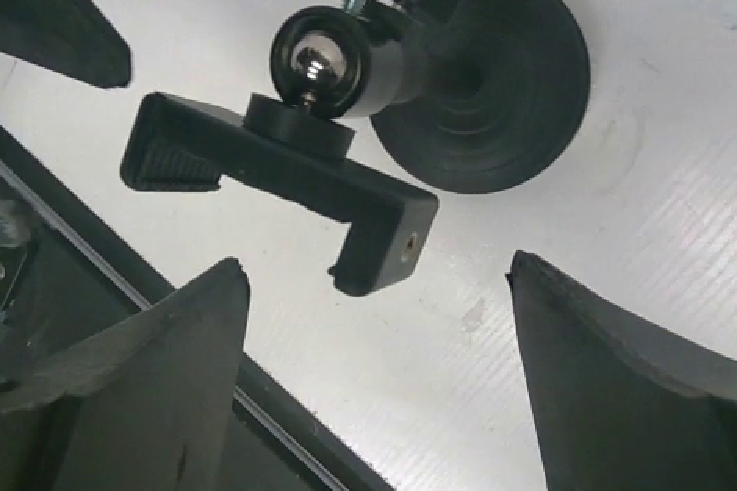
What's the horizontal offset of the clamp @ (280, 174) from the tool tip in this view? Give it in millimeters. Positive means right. -22
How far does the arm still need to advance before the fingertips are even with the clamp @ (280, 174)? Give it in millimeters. 9
